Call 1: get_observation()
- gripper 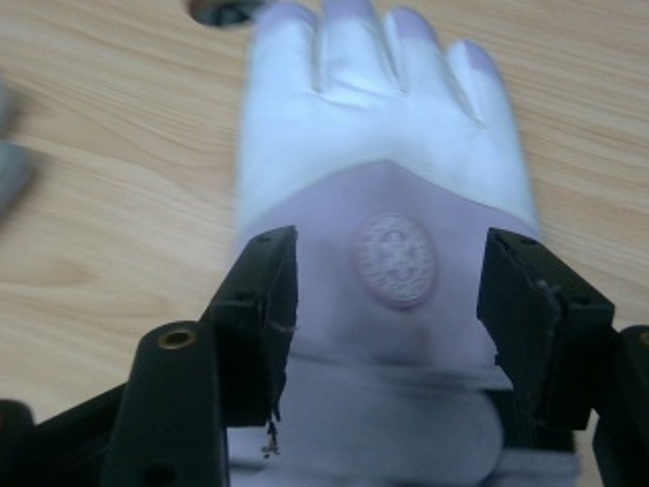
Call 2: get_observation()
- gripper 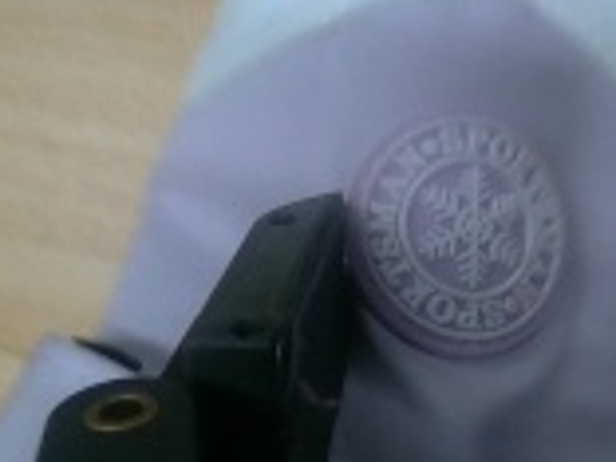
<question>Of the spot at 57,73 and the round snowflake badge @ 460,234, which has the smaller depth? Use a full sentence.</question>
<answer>The spot at 57,73 and the round snowflake badge @ 460,234 differ in depth, and the closer of them is the round snowflake badge @ 460,234.</answer>
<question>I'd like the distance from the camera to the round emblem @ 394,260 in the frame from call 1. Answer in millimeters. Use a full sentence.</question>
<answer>The picture puts the round emblem @ 394,260 in the frame from call 1 at a depth of 110 millimetres.</answer>
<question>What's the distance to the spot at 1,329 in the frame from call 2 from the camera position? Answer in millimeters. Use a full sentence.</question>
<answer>The spot at 1,329 in the frame from call 2 lies at roughly 156 millimetres from the camera.</answer>
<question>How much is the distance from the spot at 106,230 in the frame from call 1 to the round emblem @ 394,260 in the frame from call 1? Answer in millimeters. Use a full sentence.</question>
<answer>The spot at 106,230 in the frame from call 1 and the round emblem @ 394,260 in the frame from call 1 are 128 millimetres apart.</answer>
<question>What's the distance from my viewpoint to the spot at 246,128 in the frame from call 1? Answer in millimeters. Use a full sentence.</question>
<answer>In camera coordinates, the spot at 246,128 in the frame from call 1 has a depth of 165 millimetres.</answer>
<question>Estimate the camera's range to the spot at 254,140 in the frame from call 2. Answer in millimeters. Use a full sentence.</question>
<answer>The picture puts the spot at 254,140 in the frame from call 2 at a depth of 119 millimetres.</answer>
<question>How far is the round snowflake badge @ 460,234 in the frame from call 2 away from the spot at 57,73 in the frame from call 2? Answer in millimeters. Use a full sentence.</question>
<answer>A string stretched from the round snowflake badge @ 460,234 in the frame from call 2 to the spot at 57,73 in the frame from call 2 would measure 112 millimetres.</answer>
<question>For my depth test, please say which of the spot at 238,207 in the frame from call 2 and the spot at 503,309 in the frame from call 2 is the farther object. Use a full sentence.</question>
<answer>Between the spot at 238,207 in the frame from call 2 and the spot at 503,309 in the frame from call 2, the greater distance from the camera belongs to the spot at 238,207 in the frame from call 2.</answer>
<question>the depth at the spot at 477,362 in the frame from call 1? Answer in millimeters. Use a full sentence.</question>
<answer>Relative to the camera, the spot at 477,362 in the frame from call 1 sits at a depth of 98 millimetres.</answer>
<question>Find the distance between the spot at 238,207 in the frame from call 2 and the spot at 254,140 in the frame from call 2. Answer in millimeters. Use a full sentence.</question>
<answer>As the crow flies, the spot at 238,207 in the frame from call 2 to the spot at 254,140 in the frame from call 2 is 9 millimetres.</answer>
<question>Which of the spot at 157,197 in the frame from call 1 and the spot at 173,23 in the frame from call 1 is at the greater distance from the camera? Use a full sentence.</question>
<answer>Ranking the spot at 157,197 in the frame from call 1 and the spot at 173,23 in the frame from call 1 by depth, the farther comes out as the spot at 173,23 in the frame from call 1.</answer>
